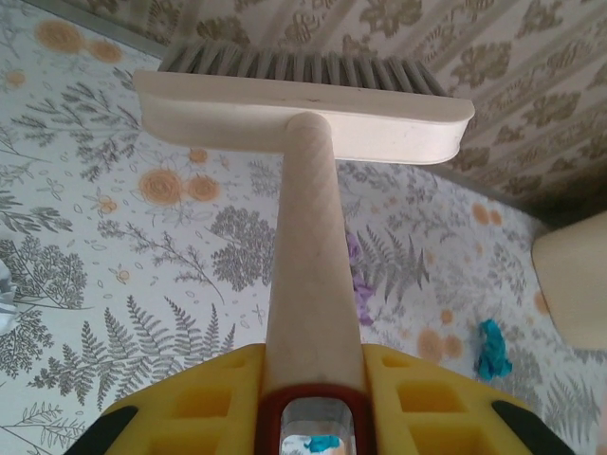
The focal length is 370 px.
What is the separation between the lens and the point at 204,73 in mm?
165

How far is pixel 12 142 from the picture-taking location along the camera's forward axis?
1.027ft

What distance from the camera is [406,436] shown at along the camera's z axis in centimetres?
5.3

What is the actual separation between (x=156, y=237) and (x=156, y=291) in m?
0.05

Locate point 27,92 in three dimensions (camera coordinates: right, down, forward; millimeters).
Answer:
(-254, -124, 333)

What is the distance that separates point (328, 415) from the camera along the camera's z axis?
72mm

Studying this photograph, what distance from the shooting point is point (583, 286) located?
1.858 feet

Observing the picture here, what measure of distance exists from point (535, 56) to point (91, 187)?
503mm

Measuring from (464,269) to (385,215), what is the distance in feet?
0.51

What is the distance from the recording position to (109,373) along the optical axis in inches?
11.44

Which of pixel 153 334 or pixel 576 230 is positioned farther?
pixel 576 230

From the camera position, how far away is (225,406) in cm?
6.9

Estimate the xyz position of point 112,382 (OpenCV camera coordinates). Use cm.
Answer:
(-15.4, 12.2, 29.0)

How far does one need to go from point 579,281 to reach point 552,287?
4.4 centimetres

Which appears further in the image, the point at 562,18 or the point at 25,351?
the point at 562,18

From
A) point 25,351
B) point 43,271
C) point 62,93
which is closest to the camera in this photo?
point 25,351

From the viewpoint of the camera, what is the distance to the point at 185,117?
155 mm
